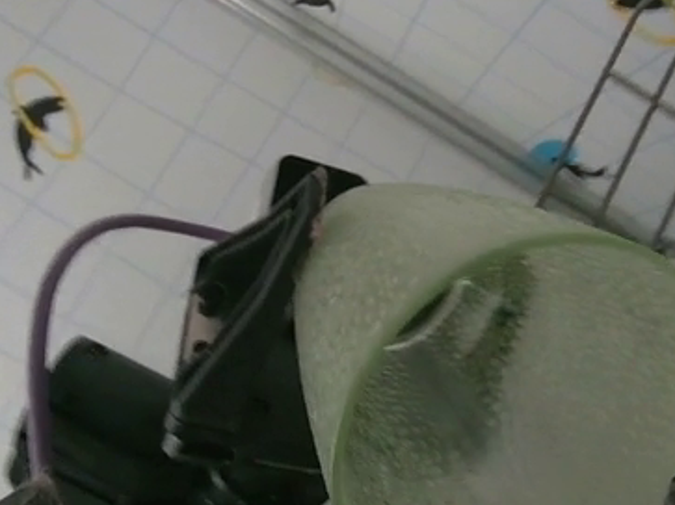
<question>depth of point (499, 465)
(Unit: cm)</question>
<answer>17.8cm.</answer>
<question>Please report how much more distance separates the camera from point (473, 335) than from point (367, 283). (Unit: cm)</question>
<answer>6.6cm.</answer>
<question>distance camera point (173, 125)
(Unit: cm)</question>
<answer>81.1cm.</answer>
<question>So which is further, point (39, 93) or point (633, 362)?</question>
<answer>Point (39, 93).</answer>
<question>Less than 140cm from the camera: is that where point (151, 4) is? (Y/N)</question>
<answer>Y.</answer>
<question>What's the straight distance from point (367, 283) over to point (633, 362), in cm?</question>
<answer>6.6cm.</answer>
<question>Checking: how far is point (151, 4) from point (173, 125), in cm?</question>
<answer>14.1cm.</answer>
